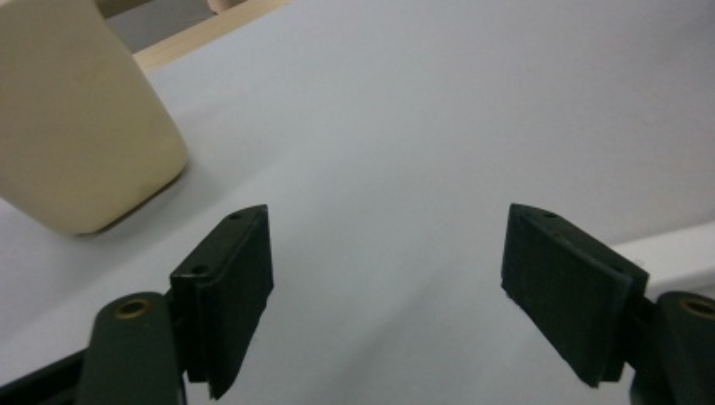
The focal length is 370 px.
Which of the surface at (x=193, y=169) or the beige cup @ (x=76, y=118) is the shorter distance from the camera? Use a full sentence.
Depth-wise, of the surface at (x=193, y=169) and the beige cup @ (x=76, y=118), the nearer is the beige cup @ (x=76, y=118).
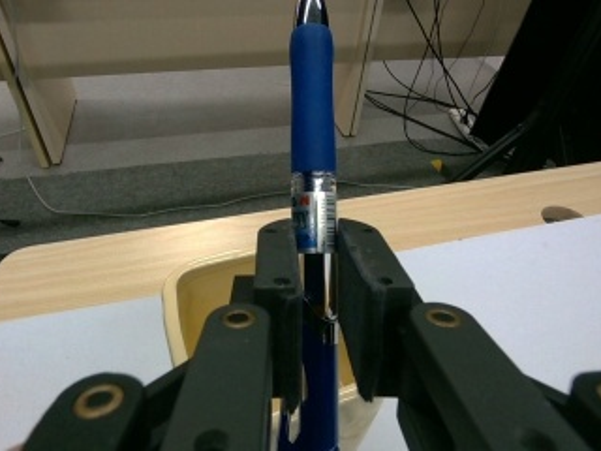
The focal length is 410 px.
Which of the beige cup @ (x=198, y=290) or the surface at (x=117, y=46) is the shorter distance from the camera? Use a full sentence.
Depth-wise, of the beige cup @ (x=198, y=290) and the surface at (x=117, y=46), the nearer is the beige cup @ (x=198, y=290).
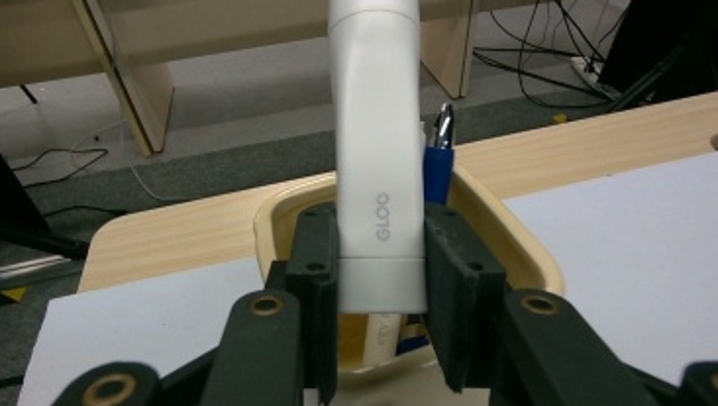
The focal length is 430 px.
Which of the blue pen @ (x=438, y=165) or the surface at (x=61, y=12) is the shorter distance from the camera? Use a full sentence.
Depth-wise, of the blue pen @ (x=438, y=165) and the surface at (x=61, y=12), the nearer is the blue pen @ (x=438, y=165).
